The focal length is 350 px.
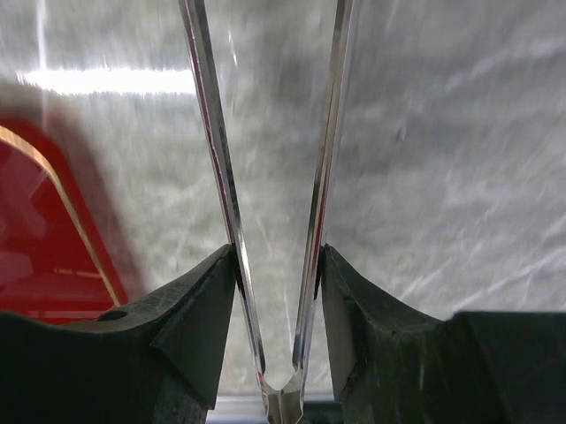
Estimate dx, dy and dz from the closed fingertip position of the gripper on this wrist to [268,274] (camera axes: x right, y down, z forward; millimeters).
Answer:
(-8, 23, 77)

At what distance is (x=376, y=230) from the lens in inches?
7.97

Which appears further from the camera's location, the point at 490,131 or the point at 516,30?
the point at 490,131

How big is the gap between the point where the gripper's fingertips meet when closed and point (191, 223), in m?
0.069

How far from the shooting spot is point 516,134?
0.539 ft

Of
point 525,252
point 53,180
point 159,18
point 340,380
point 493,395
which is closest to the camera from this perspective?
point 493,395

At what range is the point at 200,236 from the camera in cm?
20.3

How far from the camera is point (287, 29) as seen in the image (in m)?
0.133

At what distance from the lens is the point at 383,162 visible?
17.3 centimetres

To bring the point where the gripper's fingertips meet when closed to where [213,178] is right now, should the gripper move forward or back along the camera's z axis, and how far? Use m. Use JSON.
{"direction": "forward", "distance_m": 0.028}

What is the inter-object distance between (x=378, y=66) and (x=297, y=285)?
147 mm

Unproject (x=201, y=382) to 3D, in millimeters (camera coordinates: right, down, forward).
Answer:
(-24, 47, 95)

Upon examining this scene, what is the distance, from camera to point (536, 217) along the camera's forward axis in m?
0.199

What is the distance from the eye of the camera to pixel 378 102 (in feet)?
0.500

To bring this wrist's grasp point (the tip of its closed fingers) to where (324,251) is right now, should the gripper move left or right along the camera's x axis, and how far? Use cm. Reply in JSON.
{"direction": "right", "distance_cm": 1.9}

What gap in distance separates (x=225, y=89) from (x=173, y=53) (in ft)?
0.080

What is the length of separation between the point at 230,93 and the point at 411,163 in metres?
0.094

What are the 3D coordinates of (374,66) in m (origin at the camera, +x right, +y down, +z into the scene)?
(0.035, -0.059, 0.143)

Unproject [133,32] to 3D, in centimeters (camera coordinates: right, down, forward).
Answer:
(-6.0, -6.9, 13.3)

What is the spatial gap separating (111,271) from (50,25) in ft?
0.441

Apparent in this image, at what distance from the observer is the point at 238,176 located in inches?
6.94

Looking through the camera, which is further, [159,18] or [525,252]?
[525,252]

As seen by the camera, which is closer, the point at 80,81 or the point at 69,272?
the point at 80,81

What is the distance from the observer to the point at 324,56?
14.0cm

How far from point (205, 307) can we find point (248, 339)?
7.68 inches

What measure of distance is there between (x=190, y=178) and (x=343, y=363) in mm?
124

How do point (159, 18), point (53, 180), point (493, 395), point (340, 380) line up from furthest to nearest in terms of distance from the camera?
point (53, 180) → point (159, 18) → point (340, 380) → point (493, 395)
